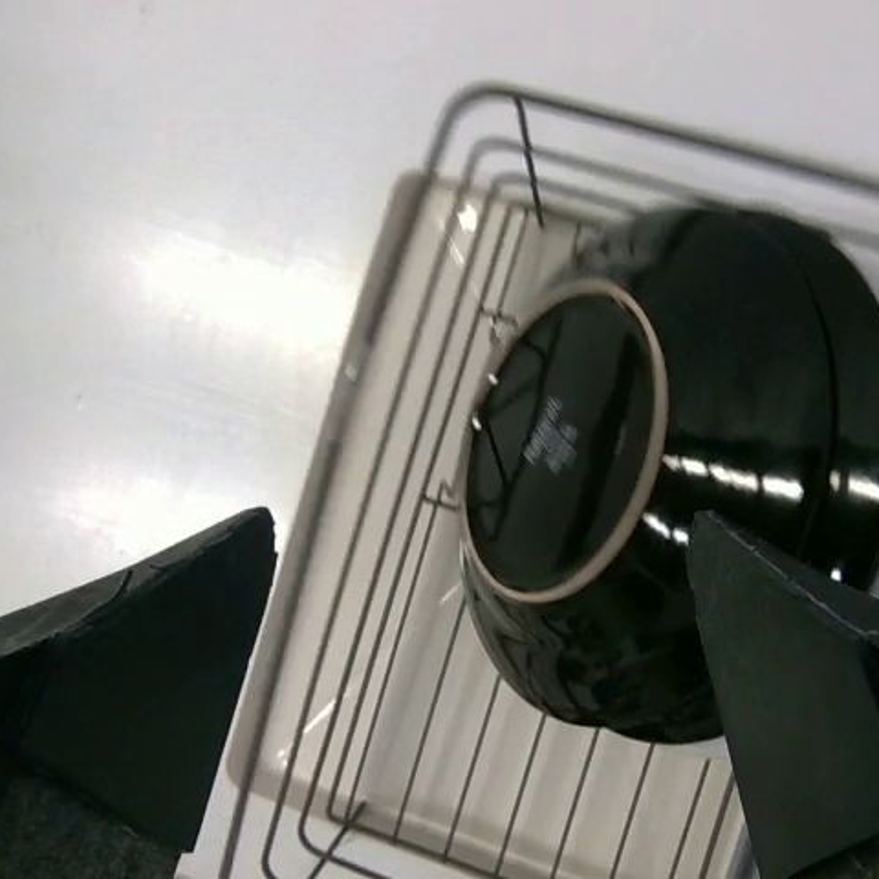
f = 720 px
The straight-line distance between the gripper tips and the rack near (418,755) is 12.4 inches.
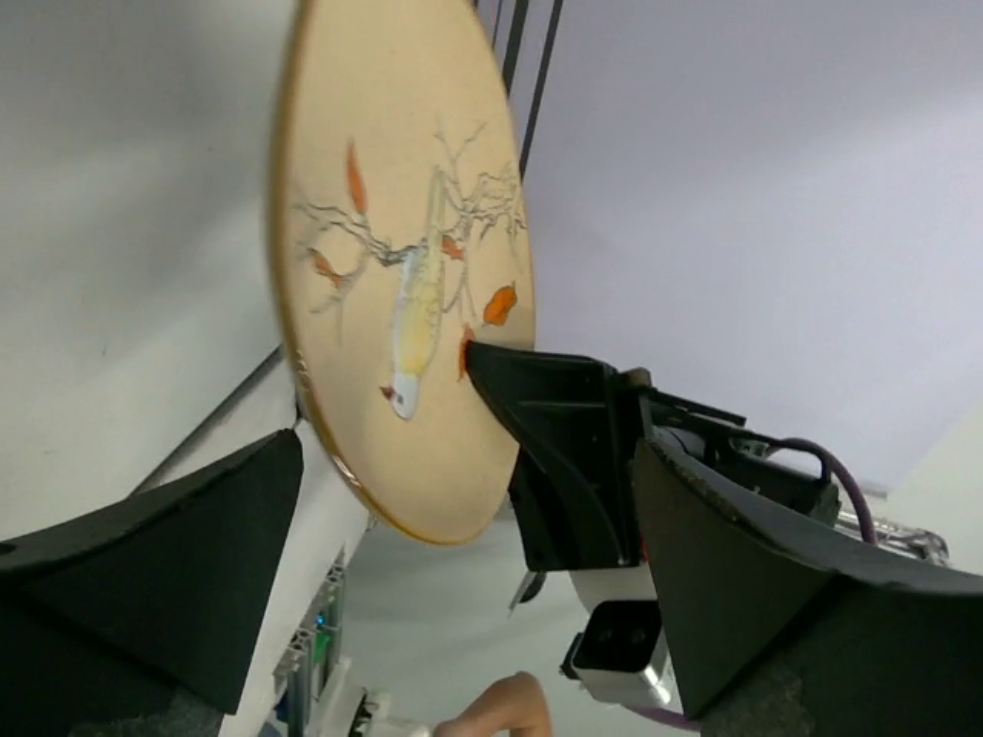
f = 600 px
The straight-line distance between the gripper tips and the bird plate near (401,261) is 3.1 inches.
